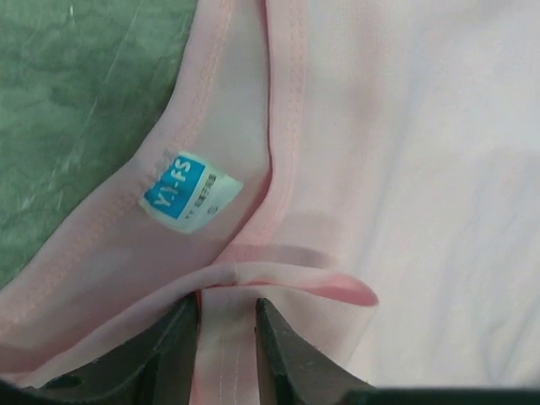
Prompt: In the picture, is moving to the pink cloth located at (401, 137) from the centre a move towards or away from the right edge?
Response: towards

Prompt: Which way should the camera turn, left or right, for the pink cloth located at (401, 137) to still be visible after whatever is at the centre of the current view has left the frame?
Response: right

